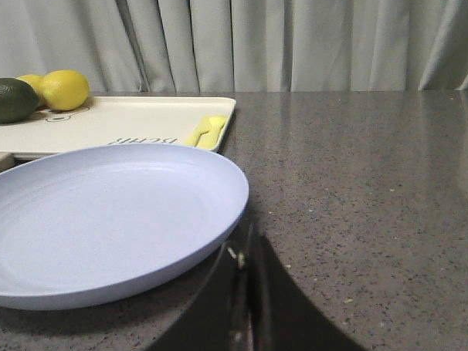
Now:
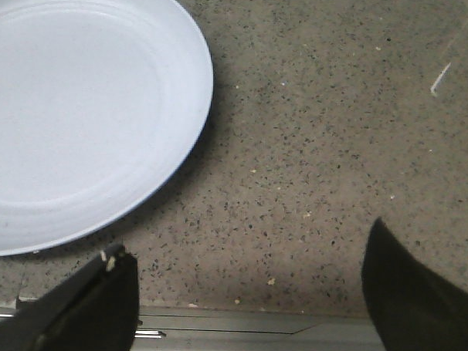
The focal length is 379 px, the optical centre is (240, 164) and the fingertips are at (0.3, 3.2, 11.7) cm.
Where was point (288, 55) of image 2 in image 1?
[313, 195]
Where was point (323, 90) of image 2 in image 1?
[348, 214]
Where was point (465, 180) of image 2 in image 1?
out of view
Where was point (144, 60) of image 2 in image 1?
[191, 198]
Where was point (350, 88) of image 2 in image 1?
[372, 212]
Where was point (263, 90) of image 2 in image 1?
[293, 214]
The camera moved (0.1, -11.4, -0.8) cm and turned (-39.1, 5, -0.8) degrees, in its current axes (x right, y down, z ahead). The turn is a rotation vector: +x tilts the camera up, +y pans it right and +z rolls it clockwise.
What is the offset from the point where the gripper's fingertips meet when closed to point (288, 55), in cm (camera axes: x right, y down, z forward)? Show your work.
Same point in image 1: (313, 195)
Lens distortion: small
With the camera's turn undone = (313, 195) rotated by (39.1, -5, 0.8) degrees = (291, -93)
Parallax in y = -93 − 55 = -148 px
Pixels from centre = -93 − 164 = -257 px
Depth = (focal length × move down − pixels from centre × move ahead) / parallax = (379 × (-11.4) − (-257) × (-0.8)) / (-148) = (-4320.6 − 205.6) / (-148) = -4526.2 / (-148) = 30.6 cm
Right of the camera = (x − centre x) × depth / focal length = (288 − 240) × 30.6 / 379 = 3.9 cm
Down from the camera = (y − centre y) × depth / focal length = (55 − 164) × 30.6 / 379 = -8.8 cm
From the fingertips = (right, down, depth) − fingertips = (3.9, -8.8, 30.6) − (0.3, 3.2, 11.7) = (3.6, -12.0, 18.9) cm
Between the fingers? no
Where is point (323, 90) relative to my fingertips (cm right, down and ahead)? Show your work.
Same point in image 1: (348, 214)
Lens distortion: small
With the camera's turn undone = (348, 214) rotated by (39.1, -5, 0.8) degrees = (327, -65)
Parallax in y = -65 − 90 = -155 px
Pixels from centre = -65 − 164 = -229 px
Depth = (focal length × move down − pixels from centre × move ahead) / parallax = (379 × (-11.4) − (-229) × (-0.8)) / (-155) = (-4320.6 − 183.2) / (-155) = -4503.8 / (-155) = 29.1 cm
Right of the camera = (x − centre x) × depth / focal length = (323 − 240) × 29.1 / 379 = 6.4 cm
Down from the camera = (y − centre y) × depth / focal length = (90 − 164) × 29.1 / 379 = -5.7 cm
From the fingertips = (right, down, depth) − fingertips = (6.4, -5.7, 29.1) − (0.3, 3.2, 11.7) = (6.1, -8.9, 17.4) cm
Between the fingers? no
